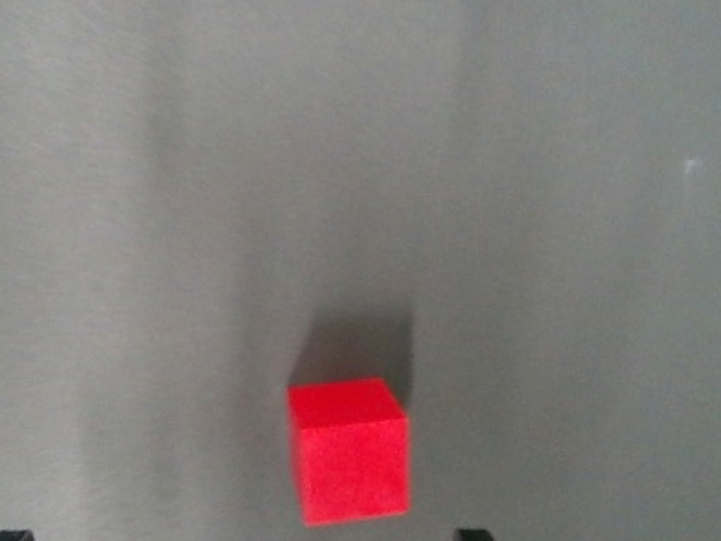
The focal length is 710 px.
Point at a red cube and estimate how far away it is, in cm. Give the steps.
Position in the image: (348, 422)
Edge pixels: (342, 381), (358, 520)
Span in the image = sqrt((358 - 342)**2 + (520 - 381)**2) = 140 px
True span ~ 4.8 cm
Distance from the camera = focal length * true span / span in the image = 710 * 4.8 / 140 = 24.3 cm
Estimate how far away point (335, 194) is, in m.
0.24
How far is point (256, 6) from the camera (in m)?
0.22
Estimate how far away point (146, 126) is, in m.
0.23
